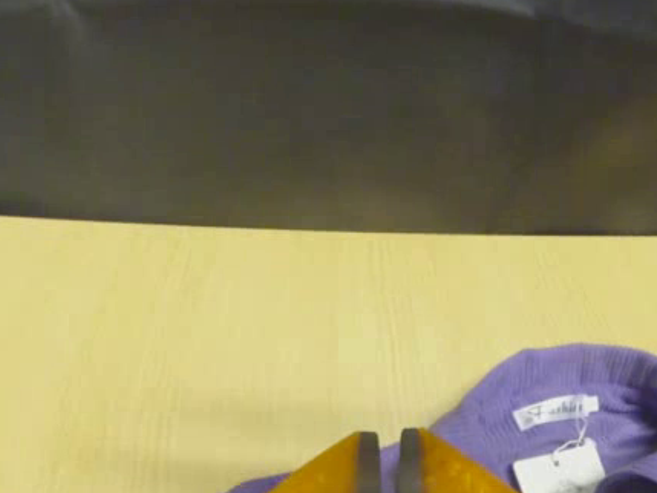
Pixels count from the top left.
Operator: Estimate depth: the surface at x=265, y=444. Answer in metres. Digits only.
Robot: 0.243
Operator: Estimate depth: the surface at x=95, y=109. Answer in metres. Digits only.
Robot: 0.330
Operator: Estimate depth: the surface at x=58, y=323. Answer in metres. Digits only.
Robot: 0.297
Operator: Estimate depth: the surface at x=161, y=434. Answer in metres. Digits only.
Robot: 0.242
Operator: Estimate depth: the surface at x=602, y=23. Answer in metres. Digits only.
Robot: 0.253
